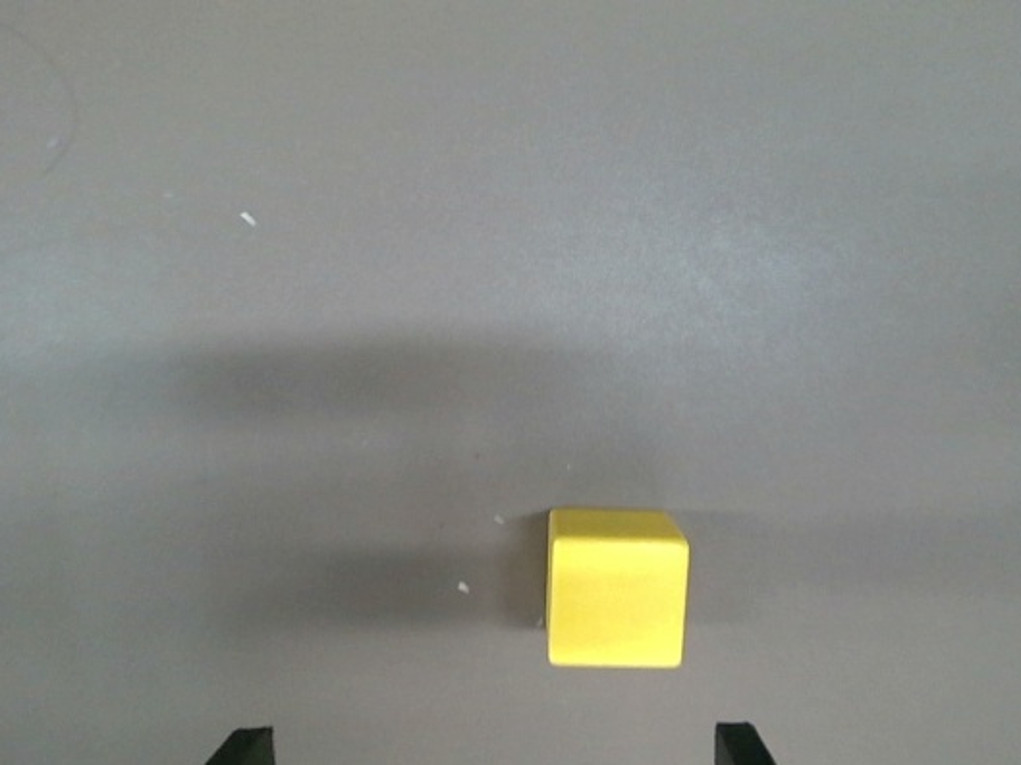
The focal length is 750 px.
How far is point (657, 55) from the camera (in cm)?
28.0
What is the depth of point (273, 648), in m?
0.324
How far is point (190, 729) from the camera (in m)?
0.330
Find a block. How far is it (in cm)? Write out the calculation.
Pixel: (618, 590)
Edge pixels: (616, 510), (616, 667)
Apparent span = 667 - 510 = 157 px
Actual span ≈ 6.1 cm
Depth = focal length × actual span / apparent span = 750 × 6.1 / 157 = 29.1 cm
